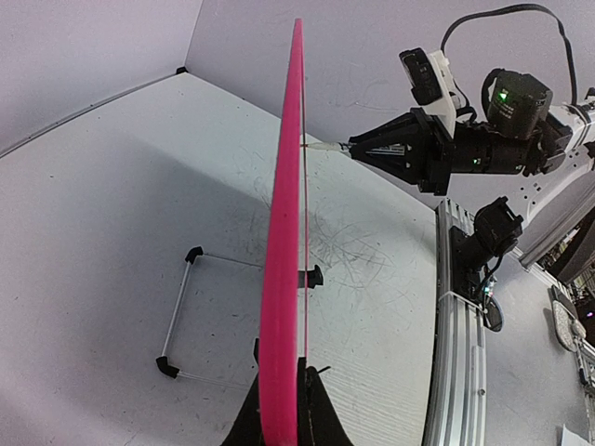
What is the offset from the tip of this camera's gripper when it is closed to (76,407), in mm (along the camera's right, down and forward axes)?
(-194, 121, 113)

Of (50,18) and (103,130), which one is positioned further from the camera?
(103,130)

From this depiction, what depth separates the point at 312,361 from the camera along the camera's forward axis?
337 mm

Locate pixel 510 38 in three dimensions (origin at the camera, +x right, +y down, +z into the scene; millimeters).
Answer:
(443, -358, 456)

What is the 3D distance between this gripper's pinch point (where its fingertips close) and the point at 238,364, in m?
0.24

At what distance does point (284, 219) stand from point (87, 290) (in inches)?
12.58

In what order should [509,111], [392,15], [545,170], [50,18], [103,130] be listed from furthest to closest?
[392,15] → [103,130] → [50,18] → [545,170] → [509,111]

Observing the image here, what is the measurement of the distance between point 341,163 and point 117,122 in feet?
1.51

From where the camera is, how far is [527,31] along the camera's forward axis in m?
0.43

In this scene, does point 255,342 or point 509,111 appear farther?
point 255,342

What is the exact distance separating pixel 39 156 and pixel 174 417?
41.4 centimetres

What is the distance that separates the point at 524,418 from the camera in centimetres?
35.9

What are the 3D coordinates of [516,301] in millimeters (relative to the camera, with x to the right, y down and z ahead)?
(516, 191, 576)

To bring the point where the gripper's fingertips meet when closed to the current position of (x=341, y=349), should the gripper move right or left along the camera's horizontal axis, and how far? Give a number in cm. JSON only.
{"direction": "right", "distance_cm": 6.3}

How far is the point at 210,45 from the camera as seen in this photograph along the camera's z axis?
27.04 inches

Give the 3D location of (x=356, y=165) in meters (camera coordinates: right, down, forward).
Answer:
(0.149, -0.115, 0.690)

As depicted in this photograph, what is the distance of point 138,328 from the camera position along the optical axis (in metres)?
0.29

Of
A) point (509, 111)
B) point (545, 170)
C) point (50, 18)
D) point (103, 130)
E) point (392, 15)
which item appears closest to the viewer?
point (509, 111)

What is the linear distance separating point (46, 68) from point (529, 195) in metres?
0.84

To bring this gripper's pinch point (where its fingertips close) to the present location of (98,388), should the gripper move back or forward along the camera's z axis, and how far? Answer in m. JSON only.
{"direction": "forward", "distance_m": 0.135}

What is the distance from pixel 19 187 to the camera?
0.33 meters

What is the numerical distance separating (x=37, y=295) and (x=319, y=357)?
1.068 ft

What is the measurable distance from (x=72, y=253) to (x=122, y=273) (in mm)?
68

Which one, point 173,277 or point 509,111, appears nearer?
point 509,111

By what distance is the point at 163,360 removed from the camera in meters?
0.27

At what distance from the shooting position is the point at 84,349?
247 mm

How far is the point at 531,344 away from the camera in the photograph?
1.623ft
